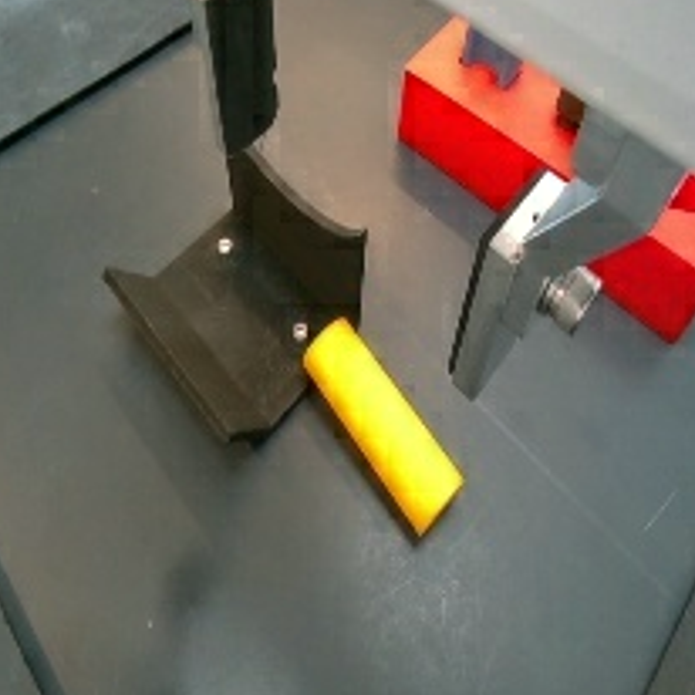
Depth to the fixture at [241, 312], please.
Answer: about 34 centimetres
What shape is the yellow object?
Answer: It is a long piece with a rounded, cylinder-like top.
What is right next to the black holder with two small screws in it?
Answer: A yellow piece is lying right next to the black holder.
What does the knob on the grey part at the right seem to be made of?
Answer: The knob seems to be made of shiny metal.
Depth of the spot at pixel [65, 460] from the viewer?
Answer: about 30 centimetres
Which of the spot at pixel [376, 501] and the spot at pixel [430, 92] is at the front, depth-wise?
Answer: the spot at pixel [376, 501]
